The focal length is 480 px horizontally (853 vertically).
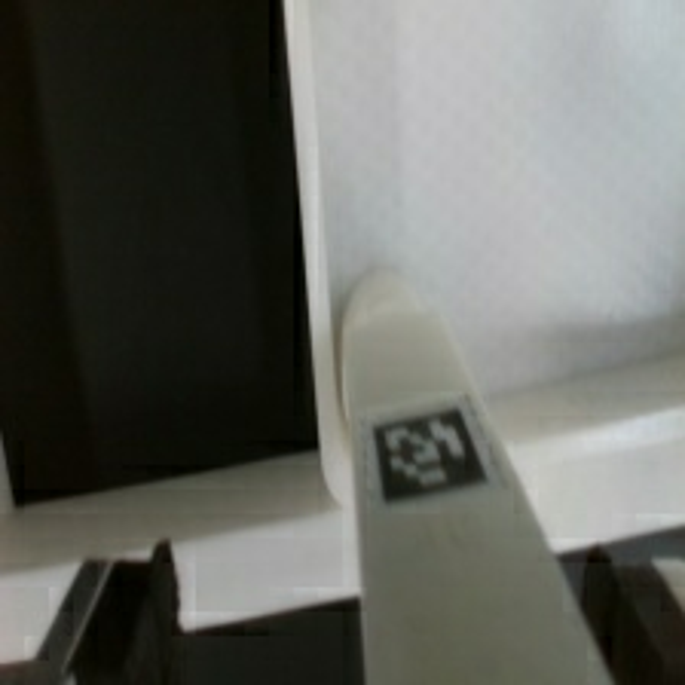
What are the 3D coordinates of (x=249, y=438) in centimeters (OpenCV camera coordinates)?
(-3.9, 2.3, 19.4)

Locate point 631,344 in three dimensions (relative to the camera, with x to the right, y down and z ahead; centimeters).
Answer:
(11.3, 0.2, 19.3)

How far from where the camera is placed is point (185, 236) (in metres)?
0.179

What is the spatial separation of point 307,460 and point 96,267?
0.291ft

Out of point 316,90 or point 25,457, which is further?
point 25,457

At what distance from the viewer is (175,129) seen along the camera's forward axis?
0.565ft

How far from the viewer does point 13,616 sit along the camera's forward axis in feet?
0.555

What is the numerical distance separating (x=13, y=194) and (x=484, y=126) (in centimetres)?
17.0

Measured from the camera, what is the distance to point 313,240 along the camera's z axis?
172 mm

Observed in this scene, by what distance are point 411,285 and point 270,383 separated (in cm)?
5.9

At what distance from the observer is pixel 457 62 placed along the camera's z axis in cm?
17.1

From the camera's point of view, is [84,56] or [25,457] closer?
[84,56]

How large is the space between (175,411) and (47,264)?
0.055 metres

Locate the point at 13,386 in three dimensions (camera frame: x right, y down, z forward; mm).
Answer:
(-128, 11, 186)

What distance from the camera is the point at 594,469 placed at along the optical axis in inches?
6.77

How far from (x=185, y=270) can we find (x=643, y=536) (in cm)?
18.7

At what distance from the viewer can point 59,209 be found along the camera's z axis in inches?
6.90

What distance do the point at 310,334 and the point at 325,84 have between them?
5.3 centimetres

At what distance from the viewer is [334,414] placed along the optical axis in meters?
0.175

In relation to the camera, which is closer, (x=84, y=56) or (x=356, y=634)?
(x=84, y=56)

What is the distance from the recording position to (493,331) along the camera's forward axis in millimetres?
189
